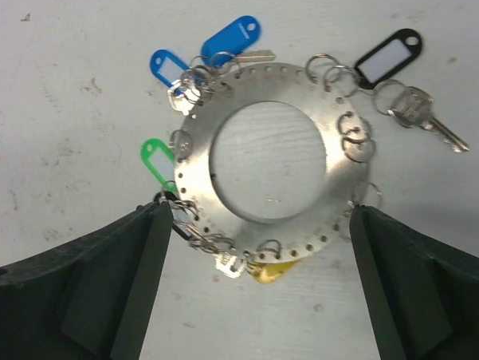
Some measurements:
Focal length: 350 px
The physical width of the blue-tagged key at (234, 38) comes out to 0.9 inches.
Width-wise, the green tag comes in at 0.9 inches.
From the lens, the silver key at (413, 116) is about 8.6 inches away.
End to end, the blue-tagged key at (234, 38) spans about 1.9 inches.
